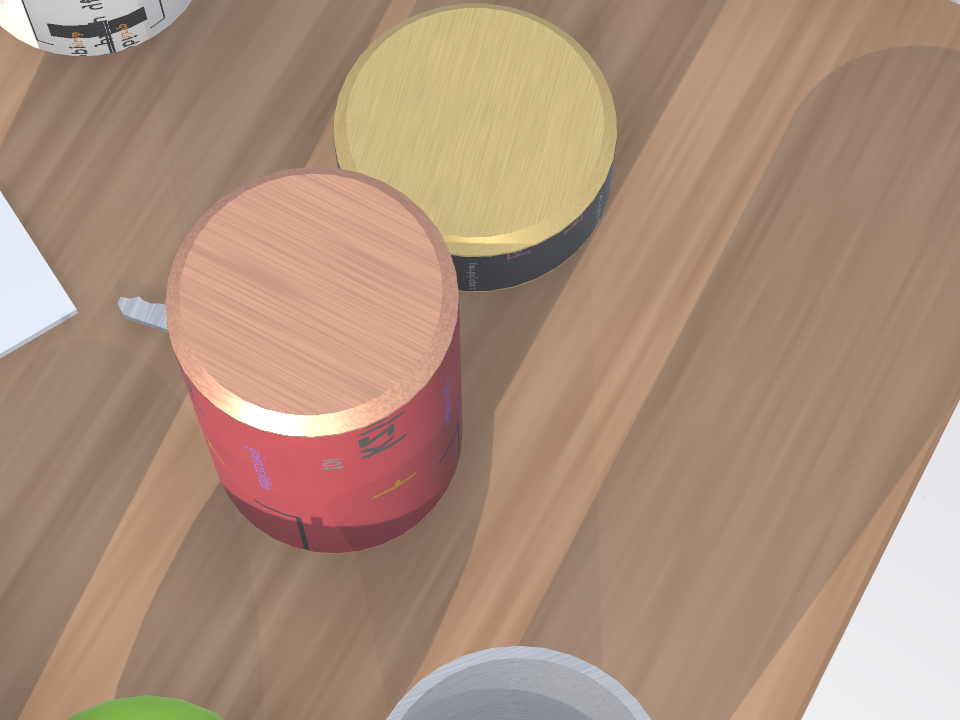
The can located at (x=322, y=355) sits 53.3 centimetres from the camera.
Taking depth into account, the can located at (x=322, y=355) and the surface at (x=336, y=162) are 15.5 centimetres apart.
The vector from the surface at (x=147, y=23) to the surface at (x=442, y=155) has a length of 11.1 centimetres.
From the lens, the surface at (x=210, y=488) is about 63.6 centimetres away.
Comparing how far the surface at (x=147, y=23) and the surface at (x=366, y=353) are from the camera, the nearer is the surface at (x=366, y=353).
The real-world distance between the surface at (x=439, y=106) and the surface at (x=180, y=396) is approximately 11.7 centimetres.
